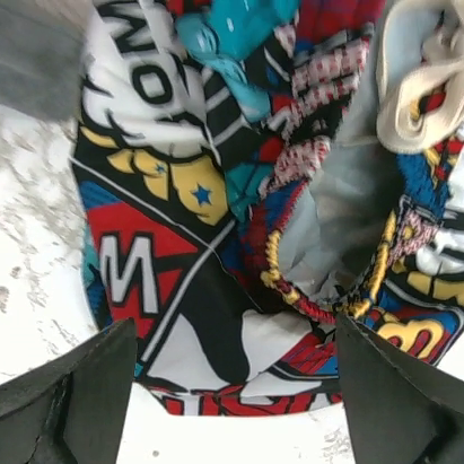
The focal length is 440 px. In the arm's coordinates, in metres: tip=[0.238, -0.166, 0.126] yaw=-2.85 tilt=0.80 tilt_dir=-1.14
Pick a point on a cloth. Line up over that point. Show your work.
Cloth: at (270, 191)
Where the gripper would land: (254, 302)
Gap right in the image ≈ 0.007 m
Gap up in the image ≈ 0.050 m
Image right, in the arm's axes = (cos(yaw), sin(yaw)) = (cos(-2.85), sin(-2.85)) = (-0.958, -0.287)
Image up, in the arm's axes = (-sin(yaw), cos(yaw)) = (0.287, -0.958)
Move = gap right · image right + gap up · image up = 0.007 · (-0.958, -0.287) + 0.050 · (0.287, -0.958) = (0.008, -0.050) m
New position = tip + move = (0.238, -0.166) + (0.008, -0.050) = (0.246, -0.216) m
Distance to move = √(0.008² + (-0.050)²) = 0.051 m
Already lined up (within 0.02 m)? 0.051 ≥ 0.02, so no
